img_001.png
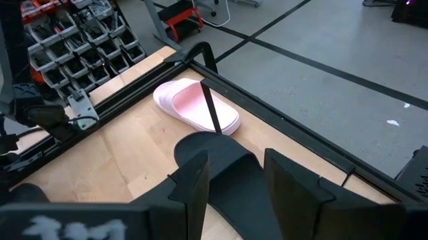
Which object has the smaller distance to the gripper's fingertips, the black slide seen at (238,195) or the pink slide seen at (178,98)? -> the black slide
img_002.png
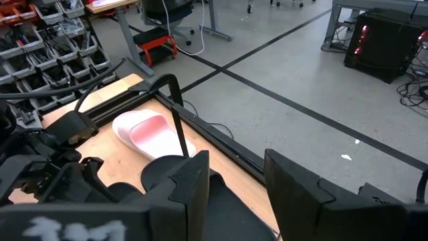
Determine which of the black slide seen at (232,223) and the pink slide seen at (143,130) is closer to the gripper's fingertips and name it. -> the black slide
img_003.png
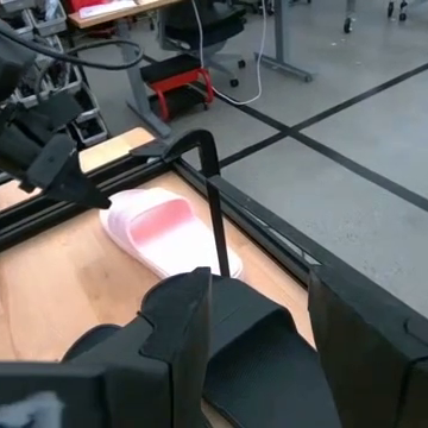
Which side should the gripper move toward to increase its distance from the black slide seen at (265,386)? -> left
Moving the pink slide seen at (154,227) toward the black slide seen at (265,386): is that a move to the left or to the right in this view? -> right
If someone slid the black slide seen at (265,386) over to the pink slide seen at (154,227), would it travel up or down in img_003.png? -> up
